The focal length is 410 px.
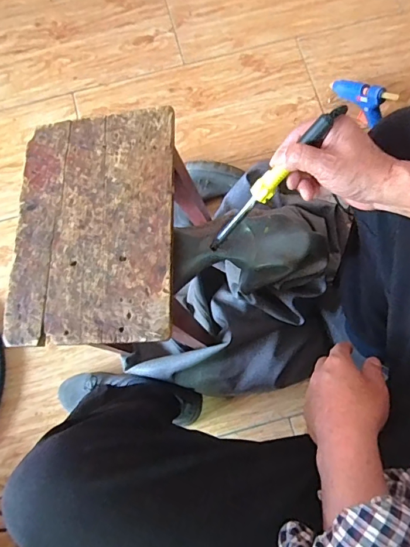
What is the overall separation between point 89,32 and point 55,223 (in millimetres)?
728

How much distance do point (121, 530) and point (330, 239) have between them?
675 mm

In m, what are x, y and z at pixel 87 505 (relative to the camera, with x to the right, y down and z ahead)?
(-0.095, 0.187, 0.333)

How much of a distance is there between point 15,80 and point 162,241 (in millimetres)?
774

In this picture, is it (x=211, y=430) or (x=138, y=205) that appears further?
(x=211, y=430)

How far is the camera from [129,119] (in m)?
0.57

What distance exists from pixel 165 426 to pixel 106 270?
0.20 m

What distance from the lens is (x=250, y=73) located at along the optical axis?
1.00m

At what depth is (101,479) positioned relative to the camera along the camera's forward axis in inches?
13.49

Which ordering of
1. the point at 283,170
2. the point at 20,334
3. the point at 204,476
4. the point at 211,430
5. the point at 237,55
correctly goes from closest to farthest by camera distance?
the point at 204,476 → the point at 283,170 → the point at 20,334 → the point at 211,430 → the point at 237,55

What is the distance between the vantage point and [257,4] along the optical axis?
3.423 feet

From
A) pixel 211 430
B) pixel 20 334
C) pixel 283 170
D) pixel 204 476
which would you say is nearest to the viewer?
pixel 204 476

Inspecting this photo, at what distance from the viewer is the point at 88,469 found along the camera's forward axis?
34.6 cm

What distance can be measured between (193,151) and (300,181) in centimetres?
54.6

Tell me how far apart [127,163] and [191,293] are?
0.973 ft

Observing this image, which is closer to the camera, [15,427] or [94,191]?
[94,191]

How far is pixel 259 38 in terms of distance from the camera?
102.3cm

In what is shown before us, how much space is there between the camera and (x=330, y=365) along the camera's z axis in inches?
16.76

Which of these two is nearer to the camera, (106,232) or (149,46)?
(106,232)

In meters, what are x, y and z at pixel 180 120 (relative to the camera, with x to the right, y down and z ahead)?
(-0.059, -0.362, 0.978)

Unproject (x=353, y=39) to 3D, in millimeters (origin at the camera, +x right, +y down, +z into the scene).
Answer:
(363, -572, 1012)

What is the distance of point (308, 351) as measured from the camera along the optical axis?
0.77m

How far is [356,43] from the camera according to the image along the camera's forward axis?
39.77 inches
